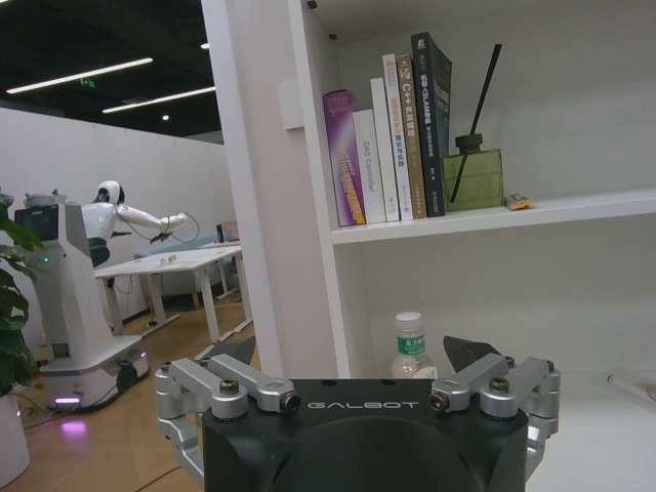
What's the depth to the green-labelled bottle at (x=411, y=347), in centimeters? ~60.6 centimeters
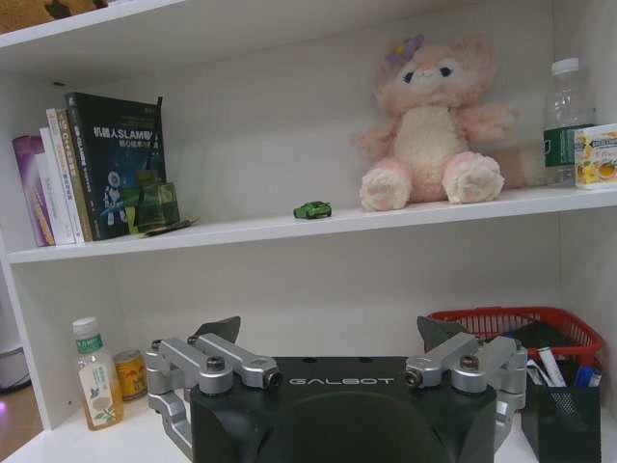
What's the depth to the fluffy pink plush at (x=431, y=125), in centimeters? ~58.7 centimeters
